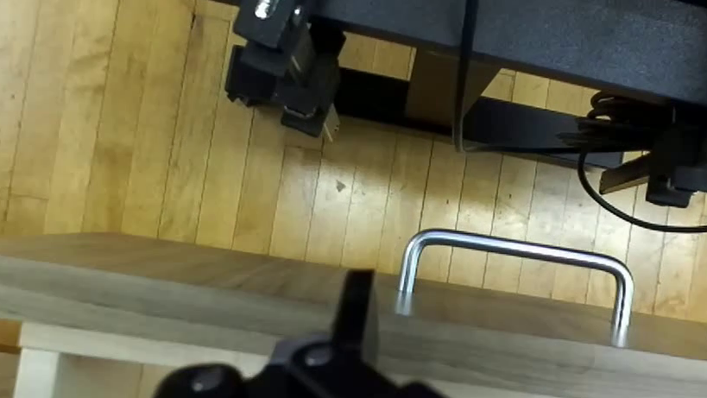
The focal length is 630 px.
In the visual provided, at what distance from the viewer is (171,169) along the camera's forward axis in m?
1.059

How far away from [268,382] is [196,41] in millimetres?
1034

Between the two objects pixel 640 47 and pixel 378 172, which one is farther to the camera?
pixel 378 172

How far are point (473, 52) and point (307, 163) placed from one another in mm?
789

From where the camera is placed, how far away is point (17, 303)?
0.675 feet

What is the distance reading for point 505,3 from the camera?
277mm

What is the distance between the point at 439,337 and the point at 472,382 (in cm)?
2.0

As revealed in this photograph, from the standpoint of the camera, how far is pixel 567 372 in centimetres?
20.9

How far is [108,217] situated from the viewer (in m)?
1.050

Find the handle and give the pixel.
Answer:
(512, 248)

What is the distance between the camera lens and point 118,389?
1.026ft

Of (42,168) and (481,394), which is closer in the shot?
(481,394)

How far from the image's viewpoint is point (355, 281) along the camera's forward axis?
149 millimetres

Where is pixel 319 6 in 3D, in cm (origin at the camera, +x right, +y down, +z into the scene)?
(-1.4, -8.3, 28.3)

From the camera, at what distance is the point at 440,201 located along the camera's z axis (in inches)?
41.56

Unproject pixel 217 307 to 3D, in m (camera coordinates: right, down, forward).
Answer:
(-0.042, 0.035, 0.205)

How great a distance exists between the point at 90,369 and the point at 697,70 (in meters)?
0.298

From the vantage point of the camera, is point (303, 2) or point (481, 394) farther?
point (303, 2)
